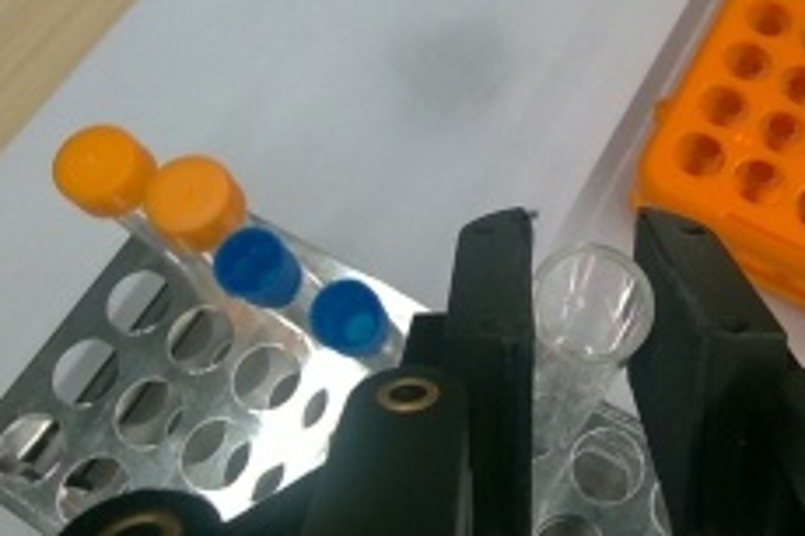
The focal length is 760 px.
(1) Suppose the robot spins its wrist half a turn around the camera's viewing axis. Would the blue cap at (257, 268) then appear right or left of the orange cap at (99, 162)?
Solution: left
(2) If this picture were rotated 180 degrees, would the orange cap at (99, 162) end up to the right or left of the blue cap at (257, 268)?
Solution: right
